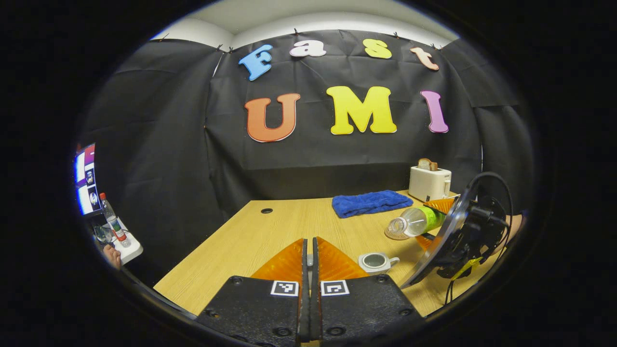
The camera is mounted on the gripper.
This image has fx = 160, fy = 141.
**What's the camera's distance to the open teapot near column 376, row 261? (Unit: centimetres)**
The open teapot near column 376, row 261 sits about 21.6 centimetres away.

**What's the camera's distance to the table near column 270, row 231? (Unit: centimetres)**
The table near column 270, row 231 sits about 44.4 centimetres away.

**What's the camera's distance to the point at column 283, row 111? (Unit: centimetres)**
The point at column 283, row 111 sits about 69.0 centimetres away.

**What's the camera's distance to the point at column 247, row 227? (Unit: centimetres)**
The point at column 247, row 227 sits about 46.7 centimetres away.

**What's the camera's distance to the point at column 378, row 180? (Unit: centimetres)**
The point at column 378, row 180 sits about 67.9 centimetres away.

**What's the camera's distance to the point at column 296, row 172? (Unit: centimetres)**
The point at column 296, row 172 sits about 71.6 centimetres away.

